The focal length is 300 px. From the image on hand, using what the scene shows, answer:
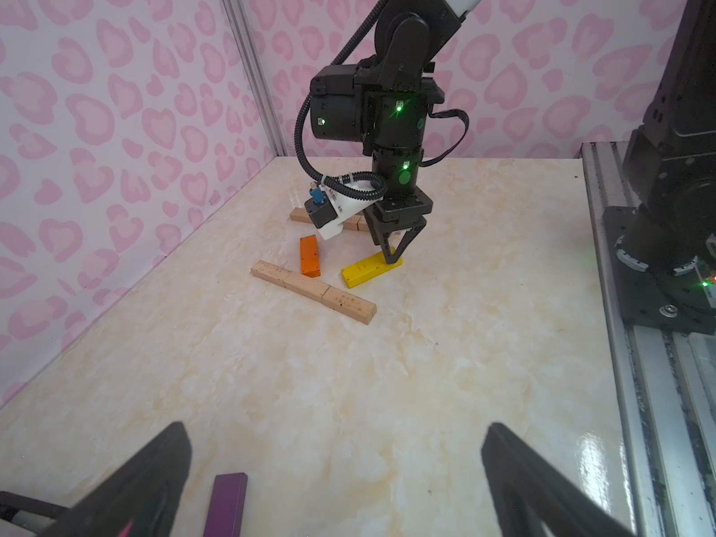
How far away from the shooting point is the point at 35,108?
0.410 metres

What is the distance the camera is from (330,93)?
0.319 metres

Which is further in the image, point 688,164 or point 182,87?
point 182,87

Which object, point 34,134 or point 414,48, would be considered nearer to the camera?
point 414,48

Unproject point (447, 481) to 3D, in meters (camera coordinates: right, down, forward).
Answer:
(0.078, 0.176, 0.272)

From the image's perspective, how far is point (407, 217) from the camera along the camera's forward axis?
0.373m

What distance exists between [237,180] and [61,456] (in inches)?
23.95

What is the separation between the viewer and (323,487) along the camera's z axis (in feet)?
0.918

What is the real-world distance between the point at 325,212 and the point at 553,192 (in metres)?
0.405

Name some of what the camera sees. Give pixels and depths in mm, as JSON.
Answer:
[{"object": "orange block", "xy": [308, 255], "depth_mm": 492}, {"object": "purple block", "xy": [226, 504], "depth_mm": 268}, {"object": "yellow block", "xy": [368, 272], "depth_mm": 449}]

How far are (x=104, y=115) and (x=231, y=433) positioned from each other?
0.542 meters

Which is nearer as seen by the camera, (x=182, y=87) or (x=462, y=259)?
(x=462, y=259)

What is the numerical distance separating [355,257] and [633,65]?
54.9 centimetres

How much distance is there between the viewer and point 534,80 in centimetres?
58.9

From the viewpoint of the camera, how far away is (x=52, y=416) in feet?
1.217

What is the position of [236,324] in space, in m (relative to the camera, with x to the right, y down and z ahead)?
(-0.180, 0.078, 0.432)

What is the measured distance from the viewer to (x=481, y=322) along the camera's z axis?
378mm

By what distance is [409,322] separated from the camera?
1.290ft
